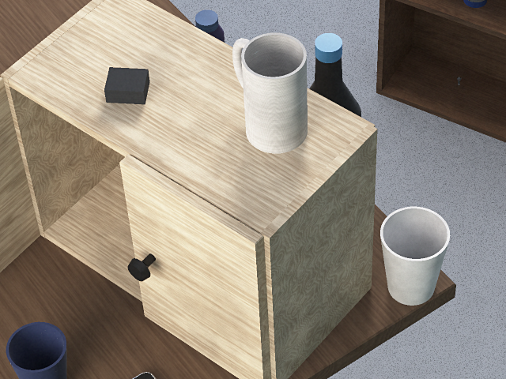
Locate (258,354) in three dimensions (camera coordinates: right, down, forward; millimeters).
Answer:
(6, 181, 1637)

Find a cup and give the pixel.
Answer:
(413, 242)

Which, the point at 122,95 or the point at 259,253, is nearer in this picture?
the point at 259,253

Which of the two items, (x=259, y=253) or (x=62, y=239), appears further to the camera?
(x=62, y=239)

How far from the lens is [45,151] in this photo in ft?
5.800

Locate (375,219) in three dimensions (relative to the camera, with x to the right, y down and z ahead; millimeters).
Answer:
(152, 38, 1857)

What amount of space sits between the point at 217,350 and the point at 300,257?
19.6 centimetres

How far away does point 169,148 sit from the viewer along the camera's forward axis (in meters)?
1.567

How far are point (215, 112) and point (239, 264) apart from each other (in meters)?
0.175

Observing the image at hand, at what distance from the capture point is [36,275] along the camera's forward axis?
1821mm

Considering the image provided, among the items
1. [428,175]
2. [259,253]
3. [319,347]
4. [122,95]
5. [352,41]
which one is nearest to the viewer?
[259,253]

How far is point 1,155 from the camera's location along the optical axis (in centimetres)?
170.8

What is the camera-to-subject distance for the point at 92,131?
62.55 inches

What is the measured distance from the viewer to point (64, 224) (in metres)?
1.856

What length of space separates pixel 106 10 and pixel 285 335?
42.3cm

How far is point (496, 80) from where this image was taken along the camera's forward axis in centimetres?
326.6

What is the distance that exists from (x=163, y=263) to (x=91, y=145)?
258 mm

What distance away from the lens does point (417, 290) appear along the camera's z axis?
1741 mm
